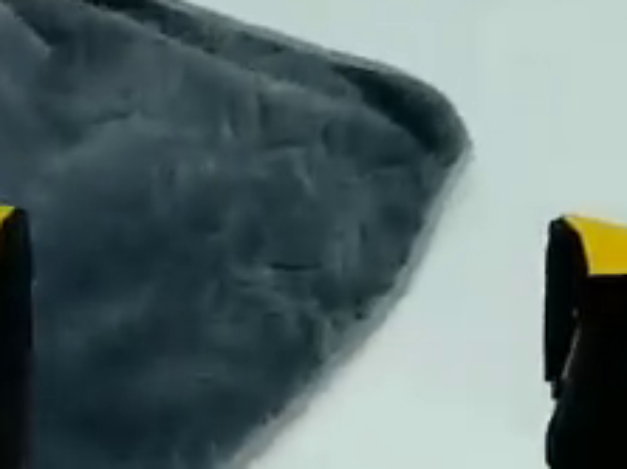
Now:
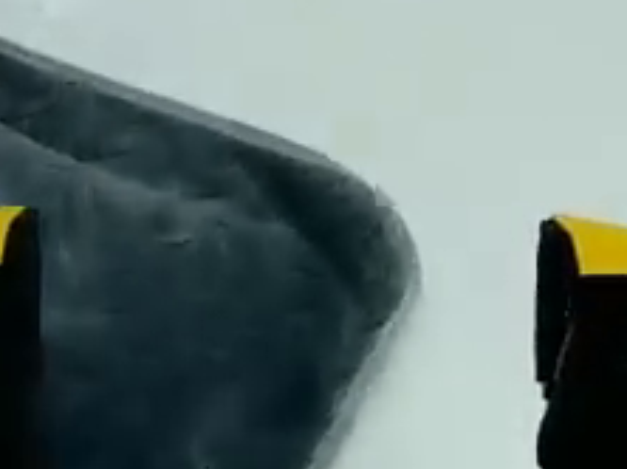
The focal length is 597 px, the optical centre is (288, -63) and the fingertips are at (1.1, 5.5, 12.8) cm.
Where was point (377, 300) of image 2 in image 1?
[446, 148]
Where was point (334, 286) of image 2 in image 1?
[416, 148]
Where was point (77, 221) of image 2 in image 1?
[241, 108]
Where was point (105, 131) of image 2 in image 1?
[250, 54]
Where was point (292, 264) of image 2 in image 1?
[385, 137]
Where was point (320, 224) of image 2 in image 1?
[406, 112]
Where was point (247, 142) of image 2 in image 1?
[346, 64]
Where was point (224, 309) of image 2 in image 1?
[338, 168]
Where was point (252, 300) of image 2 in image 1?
[357, 162]
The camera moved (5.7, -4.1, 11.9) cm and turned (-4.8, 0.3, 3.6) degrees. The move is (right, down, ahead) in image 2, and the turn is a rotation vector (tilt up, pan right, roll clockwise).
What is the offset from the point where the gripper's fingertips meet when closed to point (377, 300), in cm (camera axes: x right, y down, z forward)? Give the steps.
In image 1: (446, 148)
Lens distortion: too large to triangulate
Depth ≈ 18.0 cm
Right of the camera ≈ 3.1 cm
Down from the camera ≈ 12.8 cm
Offset = (right, down, depth) - fingertips = (3.1, 12.8, 18.0) - (1.1, 5.5, 12.8) = (2.0, 7.3, 5.2) cm
Between the fingers? no
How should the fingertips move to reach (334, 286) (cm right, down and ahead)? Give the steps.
In image 1: (416, 148)
Lens distortion: too large to triangulate
Depth ≈ 18.5 cm
Right of the camera ≈ 1.6 cm
Down from the camera ≈ 12.4 cm
Offset = (right, down, depth) - fingertips = (1.6, 12.4, 18.5) - (1.1, 5.5, 12.8) = (0.5, 6.9, 5.7) cm
Between the fingers? no
